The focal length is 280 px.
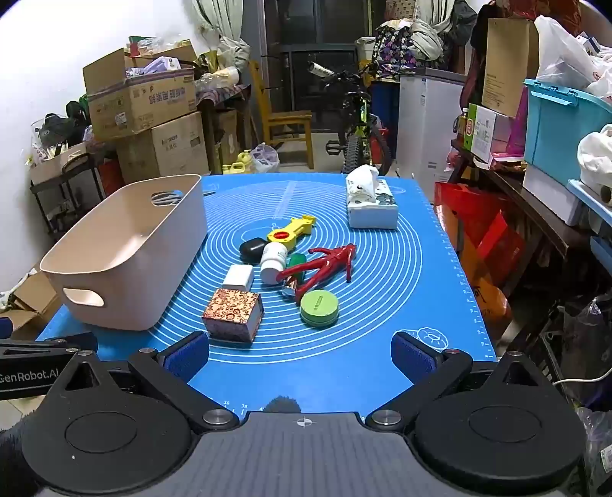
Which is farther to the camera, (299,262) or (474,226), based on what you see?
(474,226)

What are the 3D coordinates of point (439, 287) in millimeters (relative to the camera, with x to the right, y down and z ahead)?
(201, 27, 391)

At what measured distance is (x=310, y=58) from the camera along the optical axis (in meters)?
2.526

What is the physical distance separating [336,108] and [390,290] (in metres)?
3.170

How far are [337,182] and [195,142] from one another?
89.6cm

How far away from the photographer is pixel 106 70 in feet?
2.224

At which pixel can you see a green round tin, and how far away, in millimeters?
(319, 308), 347 millimeters

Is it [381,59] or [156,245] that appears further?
[381,59]

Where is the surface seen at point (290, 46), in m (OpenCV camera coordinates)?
(-0.151, -2.439, 2.427)

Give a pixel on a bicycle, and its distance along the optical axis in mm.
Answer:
(360, 126), 1231 mm

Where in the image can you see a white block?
(238, 278)

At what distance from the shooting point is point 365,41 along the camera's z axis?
78.27 inches

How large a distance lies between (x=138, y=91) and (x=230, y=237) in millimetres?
818

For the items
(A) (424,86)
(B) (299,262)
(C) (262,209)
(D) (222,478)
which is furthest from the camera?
(A) (424,86)

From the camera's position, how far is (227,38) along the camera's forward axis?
1.472 metres

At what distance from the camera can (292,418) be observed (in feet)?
0.187

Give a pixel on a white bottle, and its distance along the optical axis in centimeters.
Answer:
(274, 262), 40.0 centimeters

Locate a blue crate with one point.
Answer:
[562,130]

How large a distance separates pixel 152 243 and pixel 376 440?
34.2cm

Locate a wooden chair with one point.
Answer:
(285, 119)

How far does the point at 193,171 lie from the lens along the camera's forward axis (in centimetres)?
126.2

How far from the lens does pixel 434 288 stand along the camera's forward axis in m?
0.390

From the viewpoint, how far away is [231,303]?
331 millimetres
